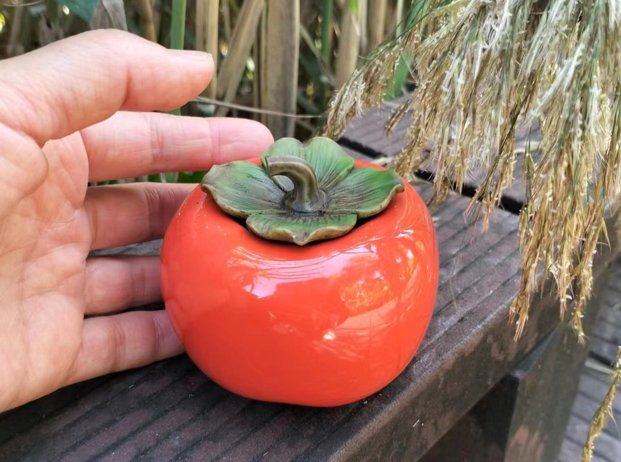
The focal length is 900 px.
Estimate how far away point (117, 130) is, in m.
0.32
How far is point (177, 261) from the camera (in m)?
0.28
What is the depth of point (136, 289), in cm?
32.9
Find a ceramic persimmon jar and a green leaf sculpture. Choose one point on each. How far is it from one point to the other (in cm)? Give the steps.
Ceramic persimmon jar: pixel (301, 275), depth: about 26.0 cm
Green leaf sculpture: pixel (302, 190), depth: about 28.2 cm
Difference across the image: about 2.5 cm
Depth difference = 28.2 - 26.0 = 2.2 cm
Straight-line distance = sqrt(difference across the image^2 + depth difference^2) = sqrt(2.5^2 + 2.2^2) = 3.3 cm
